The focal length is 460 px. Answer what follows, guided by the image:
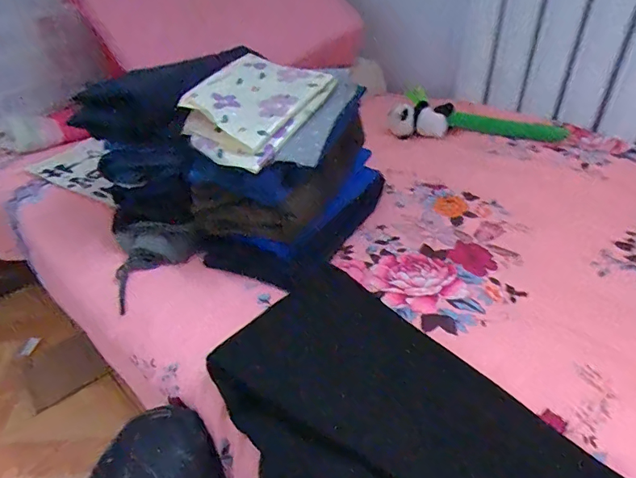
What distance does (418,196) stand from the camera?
815 millimetres

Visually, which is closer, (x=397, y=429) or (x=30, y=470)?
(x=397, y=429)

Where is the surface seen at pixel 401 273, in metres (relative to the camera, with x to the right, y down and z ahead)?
(0.119, 0.049, 0.649)

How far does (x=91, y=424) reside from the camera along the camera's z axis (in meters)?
1.004

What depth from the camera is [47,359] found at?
1159mm

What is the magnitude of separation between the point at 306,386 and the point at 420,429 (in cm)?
12.9

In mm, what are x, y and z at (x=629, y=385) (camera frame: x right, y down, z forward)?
(341, 160, 499)

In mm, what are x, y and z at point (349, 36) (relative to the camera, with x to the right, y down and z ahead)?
(78, -495, 1119)

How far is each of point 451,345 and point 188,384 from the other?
0.325 metres

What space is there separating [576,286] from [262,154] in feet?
1.531

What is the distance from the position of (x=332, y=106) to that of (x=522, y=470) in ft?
1.608

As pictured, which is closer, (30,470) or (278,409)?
(278,409)

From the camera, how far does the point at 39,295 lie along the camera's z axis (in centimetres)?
119.2

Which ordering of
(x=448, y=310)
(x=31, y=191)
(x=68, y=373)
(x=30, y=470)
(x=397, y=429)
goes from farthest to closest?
(x=68, y=373) → (x=30, y=470) → (x=31, y=191) → (x=448, y=310) → (x=397, y=429)

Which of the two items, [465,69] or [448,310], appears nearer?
[448,310]

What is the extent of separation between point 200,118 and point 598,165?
713 millimetres

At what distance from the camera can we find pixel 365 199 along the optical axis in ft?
2.578

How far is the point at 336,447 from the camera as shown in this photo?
47.4cm

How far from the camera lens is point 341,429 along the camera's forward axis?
0.484 metres

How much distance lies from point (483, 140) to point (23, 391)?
1.253 m

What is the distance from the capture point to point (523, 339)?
558 mm

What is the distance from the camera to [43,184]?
0.843 metres

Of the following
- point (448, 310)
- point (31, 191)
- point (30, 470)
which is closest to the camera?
point (448, 310)
